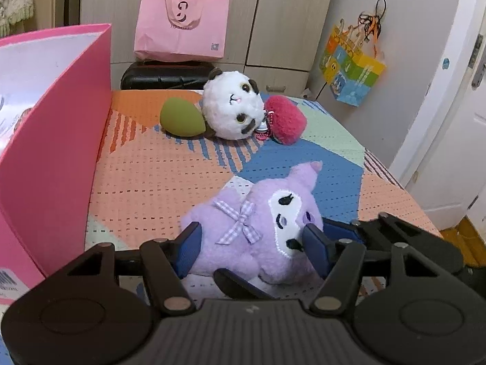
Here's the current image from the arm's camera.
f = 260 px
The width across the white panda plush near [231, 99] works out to 6.7 cm.
